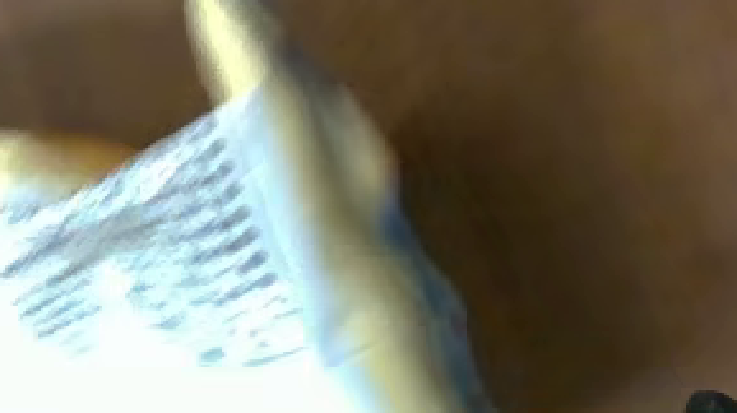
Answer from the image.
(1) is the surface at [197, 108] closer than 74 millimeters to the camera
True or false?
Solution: false
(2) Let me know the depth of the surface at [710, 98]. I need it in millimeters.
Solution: 158
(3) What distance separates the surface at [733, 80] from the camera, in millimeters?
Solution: 157
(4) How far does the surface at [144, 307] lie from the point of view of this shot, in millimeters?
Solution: 160
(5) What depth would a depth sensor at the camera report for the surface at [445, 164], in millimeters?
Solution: 163
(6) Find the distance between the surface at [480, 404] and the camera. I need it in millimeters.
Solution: 172
